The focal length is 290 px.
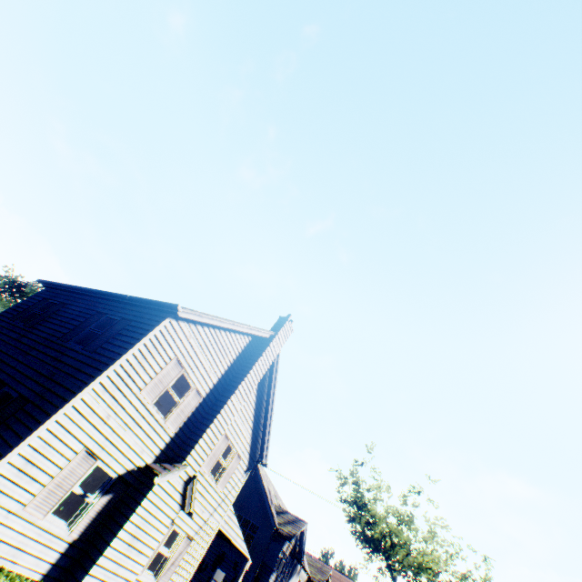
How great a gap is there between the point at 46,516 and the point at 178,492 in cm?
398

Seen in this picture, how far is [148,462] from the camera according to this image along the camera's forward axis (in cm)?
998

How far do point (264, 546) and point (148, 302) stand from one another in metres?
25.6

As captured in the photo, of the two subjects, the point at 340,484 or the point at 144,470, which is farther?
the point at 340,484

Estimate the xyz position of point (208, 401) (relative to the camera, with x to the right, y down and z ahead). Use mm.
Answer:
(-3445, 4624, 12180)

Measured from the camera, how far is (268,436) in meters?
15.7

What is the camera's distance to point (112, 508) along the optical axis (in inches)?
354

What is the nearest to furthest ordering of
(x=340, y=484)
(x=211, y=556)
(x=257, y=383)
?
1. (x=257, y=383)
2. (x=211, y=556)
3. (x=340, y=484)

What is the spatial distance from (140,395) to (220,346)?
12.1 ft

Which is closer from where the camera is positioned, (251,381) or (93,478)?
(93,478)

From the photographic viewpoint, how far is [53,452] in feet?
24.7

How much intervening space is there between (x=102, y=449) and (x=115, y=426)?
0.65 meters

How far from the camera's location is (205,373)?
11.9 meters

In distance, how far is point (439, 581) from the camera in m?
30.5

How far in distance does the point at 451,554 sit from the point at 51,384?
147 ft

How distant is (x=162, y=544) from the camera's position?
10812 mm

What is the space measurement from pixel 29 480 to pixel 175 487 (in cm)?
460

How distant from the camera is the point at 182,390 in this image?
48.2ft

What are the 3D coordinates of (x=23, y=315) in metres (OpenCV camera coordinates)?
(-12.06, 1.08, 13.10)

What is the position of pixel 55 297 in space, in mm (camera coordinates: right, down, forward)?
(-11334, 328, 13977)

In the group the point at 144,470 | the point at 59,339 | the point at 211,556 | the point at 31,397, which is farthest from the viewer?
the point at 211,556

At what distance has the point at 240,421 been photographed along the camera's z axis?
14.2m
